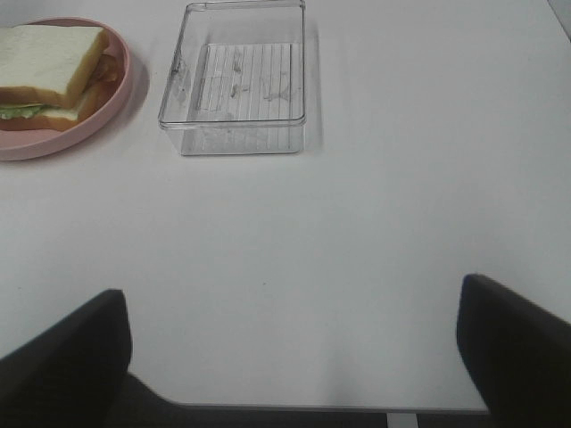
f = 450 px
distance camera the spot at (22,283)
36.5 centimetres.
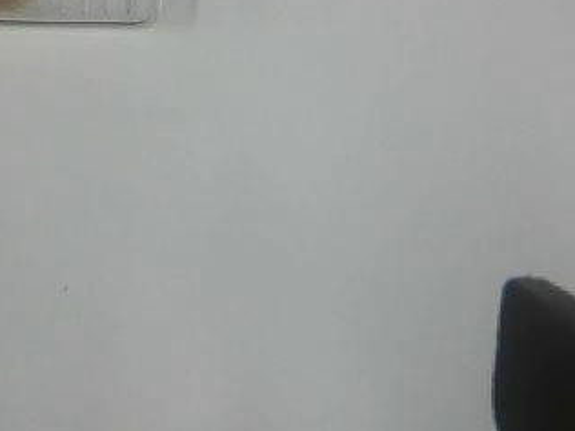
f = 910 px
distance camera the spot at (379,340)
35.6 centimetres.
